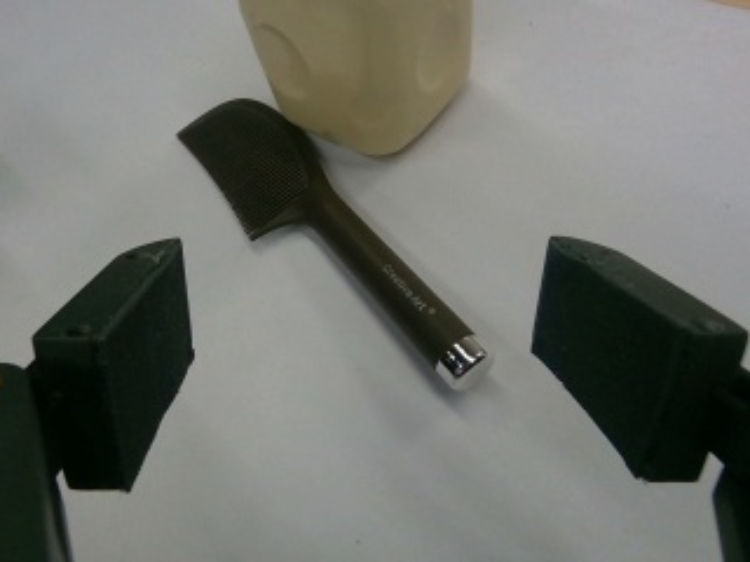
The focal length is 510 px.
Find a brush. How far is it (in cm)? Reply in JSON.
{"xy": [254, 151], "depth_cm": 26.6}
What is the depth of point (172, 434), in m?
0.200
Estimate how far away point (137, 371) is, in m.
0.080
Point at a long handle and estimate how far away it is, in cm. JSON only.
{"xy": [439, 333], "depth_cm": 17.8}
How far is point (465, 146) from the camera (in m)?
0.246
